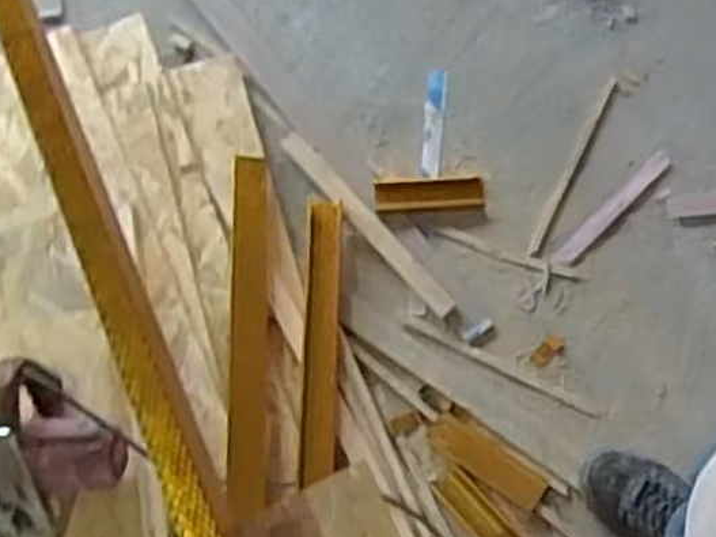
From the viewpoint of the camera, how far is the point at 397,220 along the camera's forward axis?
4.757ft

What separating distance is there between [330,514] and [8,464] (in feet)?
2.82

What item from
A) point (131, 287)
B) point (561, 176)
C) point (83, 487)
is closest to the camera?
point (131, 287)

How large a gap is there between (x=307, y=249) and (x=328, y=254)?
3.1 cm

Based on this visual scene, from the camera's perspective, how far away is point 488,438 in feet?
4.33

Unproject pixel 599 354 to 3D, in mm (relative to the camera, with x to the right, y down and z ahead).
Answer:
(345, 122, 1329)

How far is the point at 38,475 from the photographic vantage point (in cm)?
127.4

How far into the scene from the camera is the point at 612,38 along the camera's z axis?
1524 millimetres

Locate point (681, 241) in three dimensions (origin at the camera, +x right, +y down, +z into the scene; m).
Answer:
(0.487, -0.041, 1.389)

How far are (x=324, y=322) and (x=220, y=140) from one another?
327 mm

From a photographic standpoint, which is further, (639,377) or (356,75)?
(356,75)

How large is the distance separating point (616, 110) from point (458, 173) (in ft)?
0.88

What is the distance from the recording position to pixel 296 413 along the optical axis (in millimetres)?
1363

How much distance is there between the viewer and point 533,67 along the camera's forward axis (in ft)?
4.98

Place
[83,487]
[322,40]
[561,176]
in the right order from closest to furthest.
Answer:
[83,487] < [561,176] < [322,40]

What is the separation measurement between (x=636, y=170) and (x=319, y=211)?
0.49 meters

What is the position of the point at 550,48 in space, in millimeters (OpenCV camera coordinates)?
(314, -357, 1525)

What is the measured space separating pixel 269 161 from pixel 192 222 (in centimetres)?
14.6

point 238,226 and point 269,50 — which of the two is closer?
point 238,226

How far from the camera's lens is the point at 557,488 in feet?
4.21

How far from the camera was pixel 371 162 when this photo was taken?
4.918 ft

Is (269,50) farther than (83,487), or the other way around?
(269,50)

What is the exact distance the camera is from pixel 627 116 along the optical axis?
1.46m
